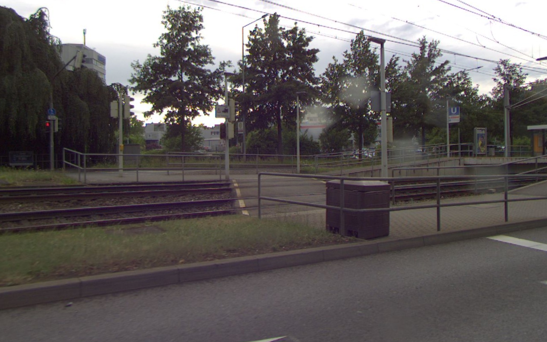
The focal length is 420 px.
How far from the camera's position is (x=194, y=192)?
12.6m

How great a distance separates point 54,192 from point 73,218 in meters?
3.42

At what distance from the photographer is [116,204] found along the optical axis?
9.38 m

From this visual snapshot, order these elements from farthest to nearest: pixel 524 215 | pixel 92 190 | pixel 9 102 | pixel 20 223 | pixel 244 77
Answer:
pixel 244 77
pixel 9 102
pixel 92 190
pixel 524 215
pixel 20 223

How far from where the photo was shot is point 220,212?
29.2 ft

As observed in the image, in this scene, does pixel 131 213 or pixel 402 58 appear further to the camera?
pixel 402 58

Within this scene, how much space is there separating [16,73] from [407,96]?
35962 millimetres

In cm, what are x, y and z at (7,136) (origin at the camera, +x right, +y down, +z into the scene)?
(-1833, -224, 2735)

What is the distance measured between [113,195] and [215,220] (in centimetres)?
495

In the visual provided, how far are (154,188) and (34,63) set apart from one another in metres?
19.0

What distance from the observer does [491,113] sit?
59.2m

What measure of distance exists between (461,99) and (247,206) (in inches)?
1766

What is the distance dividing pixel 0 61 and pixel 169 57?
33.6ft

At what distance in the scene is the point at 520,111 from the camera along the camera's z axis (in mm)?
63291

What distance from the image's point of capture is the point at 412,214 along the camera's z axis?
9241 millimetres

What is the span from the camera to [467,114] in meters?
56.8

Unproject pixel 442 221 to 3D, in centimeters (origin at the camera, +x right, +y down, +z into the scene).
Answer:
(322, 91, 841)

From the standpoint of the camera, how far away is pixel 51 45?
27.3 metres

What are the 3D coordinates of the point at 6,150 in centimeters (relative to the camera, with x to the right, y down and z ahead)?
(-1831, -132, 2734)

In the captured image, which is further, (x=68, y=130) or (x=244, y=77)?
(x=244, y=77)

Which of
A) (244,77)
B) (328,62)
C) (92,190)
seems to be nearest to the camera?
(92,190)

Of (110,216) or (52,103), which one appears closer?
(110,216)

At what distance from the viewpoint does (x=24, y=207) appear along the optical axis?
8.81m
